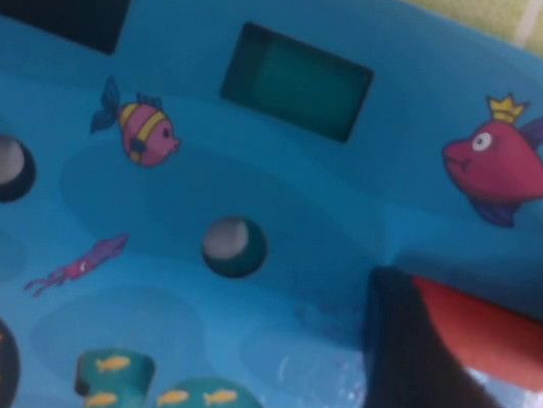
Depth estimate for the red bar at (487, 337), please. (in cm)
Close to 12.1 cm.
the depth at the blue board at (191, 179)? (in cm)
Looks like 11.9 cm.
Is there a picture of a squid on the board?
Yes, a small squid is drawn on the left side of the board.
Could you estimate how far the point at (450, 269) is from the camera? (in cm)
It's roughly 12.7 cm from the lens.
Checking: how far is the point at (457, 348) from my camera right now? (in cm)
About 12.0 cm.
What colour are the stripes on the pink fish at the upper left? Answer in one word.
Yellow
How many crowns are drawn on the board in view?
One crown
